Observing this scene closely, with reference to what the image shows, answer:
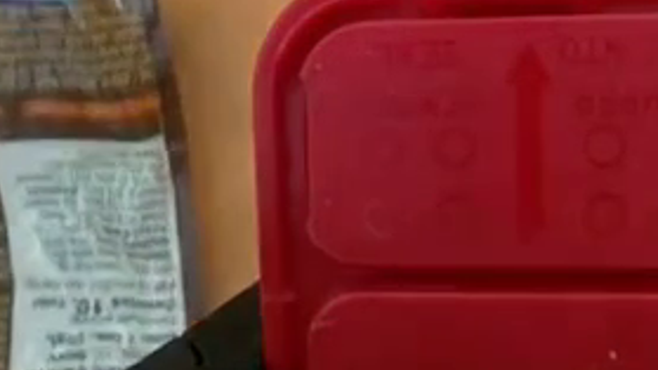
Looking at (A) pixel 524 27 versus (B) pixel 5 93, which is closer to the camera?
(A) pixel 524 27

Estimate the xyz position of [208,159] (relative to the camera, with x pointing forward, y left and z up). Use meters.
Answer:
(0.195, 0.029, 0.007)

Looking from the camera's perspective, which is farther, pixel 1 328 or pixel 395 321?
pixel 1 328

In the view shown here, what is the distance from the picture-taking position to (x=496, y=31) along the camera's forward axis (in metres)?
0.060

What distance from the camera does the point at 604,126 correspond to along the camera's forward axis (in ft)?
0.196

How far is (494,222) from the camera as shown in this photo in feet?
0.204

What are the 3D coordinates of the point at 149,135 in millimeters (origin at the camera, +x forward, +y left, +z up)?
(180, 40, 12)

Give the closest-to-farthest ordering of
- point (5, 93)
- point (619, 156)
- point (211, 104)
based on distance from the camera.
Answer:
point (619, 156) → point (5, 93) → point (211, 104)

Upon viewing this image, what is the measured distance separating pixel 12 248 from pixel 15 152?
0.023 m

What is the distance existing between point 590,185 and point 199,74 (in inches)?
5.80

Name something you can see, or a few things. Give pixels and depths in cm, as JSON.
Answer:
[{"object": "red-capped container", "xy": [534, 272], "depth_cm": 6.3}]

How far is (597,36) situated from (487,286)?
0.023 meters

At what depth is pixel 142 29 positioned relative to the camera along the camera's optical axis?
0.572ft

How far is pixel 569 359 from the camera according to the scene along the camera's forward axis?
0.063 metres

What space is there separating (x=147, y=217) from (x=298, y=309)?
122 mm

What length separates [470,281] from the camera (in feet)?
0.212

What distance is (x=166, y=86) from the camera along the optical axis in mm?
181

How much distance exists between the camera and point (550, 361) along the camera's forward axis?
0.063 metres
